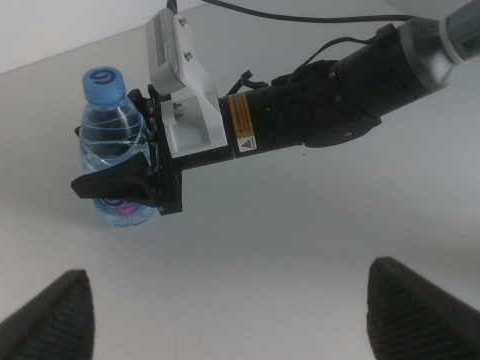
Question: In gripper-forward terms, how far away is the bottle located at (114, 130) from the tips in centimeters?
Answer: 27.3 cm

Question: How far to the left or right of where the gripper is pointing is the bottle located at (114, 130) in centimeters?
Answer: 9.2 cm to the left

